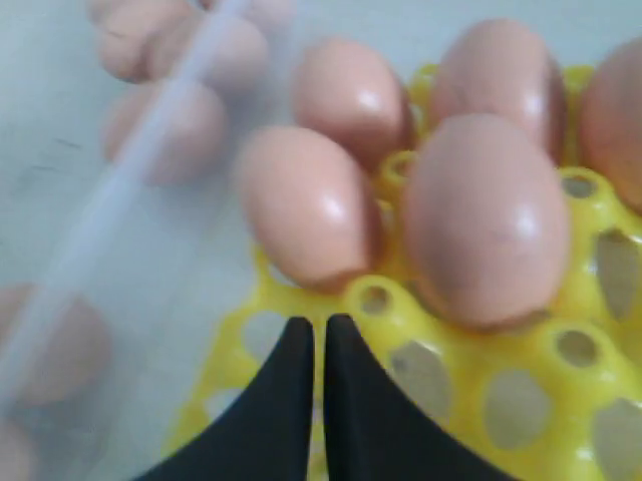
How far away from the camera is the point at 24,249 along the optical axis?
0.835 ft

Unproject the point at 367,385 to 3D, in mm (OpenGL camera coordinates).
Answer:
(8, -28, -85)

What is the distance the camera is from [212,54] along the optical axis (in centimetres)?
20.6

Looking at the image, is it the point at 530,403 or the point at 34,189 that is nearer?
the point at 530,403

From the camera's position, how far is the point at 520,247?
4.67 inches

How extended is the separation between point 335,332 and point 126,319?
5.52 inches

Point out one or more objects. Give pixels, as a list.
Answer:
- tray (562, 351)

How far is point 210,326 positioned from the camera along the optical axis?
205mm

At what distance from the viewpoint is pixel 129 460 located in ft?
0.592

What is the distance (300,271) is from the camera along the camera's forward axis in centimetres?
15.0

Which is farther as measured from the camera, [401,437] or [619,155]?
[619,155]

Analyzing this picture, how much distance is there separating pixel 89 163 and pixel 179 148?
0.369 feet

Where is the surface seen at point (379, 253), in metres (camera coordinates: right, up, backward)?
(0.019, -0.010, -0.152)

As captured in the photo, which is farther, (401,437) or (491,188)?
(491,188)

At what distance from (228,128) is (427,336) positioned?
141 mm

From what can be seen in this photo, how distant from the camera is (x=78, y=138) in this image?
0.294 metres

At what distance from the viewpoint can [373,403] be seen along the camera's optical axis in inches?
3.12

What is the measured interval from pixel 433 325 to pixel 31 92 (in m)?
0.317
